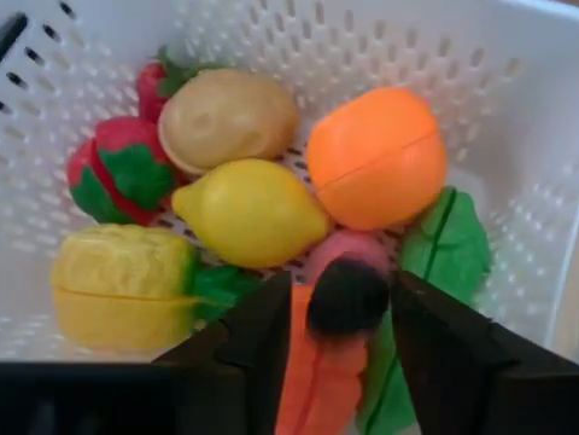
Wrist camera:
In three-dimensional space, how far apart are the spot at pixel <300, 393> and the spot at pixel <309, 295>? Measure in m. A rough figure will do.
~0.03 meters
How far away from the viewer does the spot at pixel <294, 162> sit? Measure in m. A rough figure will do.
Close to 0.17 meters.
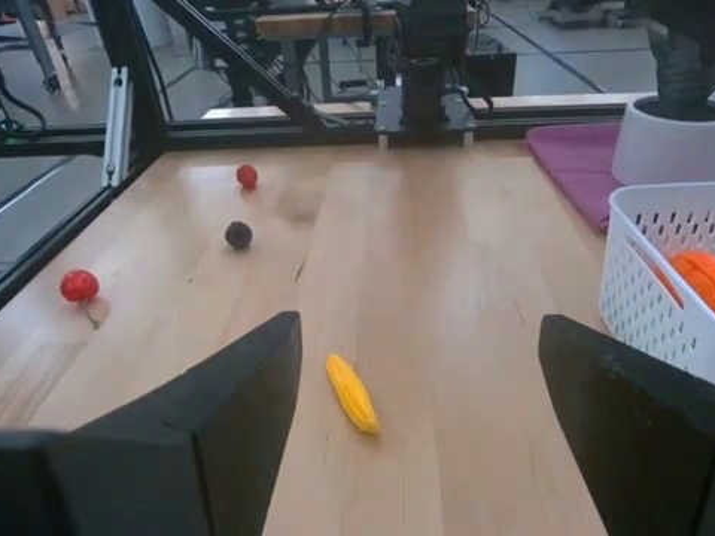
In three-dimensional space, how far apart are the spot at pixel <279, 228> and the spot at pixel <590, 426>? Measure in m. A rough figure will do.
~0.41 meters
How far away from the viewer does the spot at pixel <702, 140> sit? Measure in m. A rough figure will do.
Close to 0.43 meters.
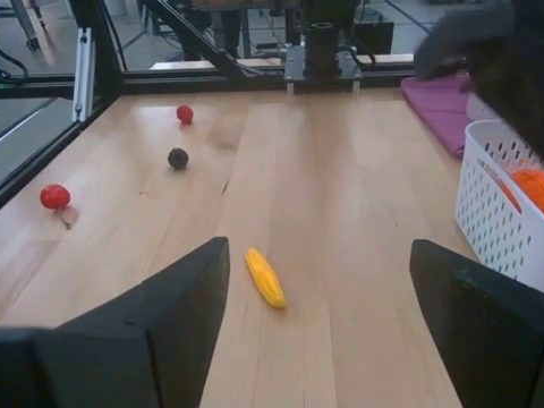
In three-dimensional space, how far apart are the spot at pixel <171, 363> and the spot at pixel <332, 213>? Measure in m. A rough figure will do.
~0.29 meters
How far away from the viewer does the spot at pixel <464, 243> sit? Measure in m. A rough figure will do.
Close to 0.31 meters.
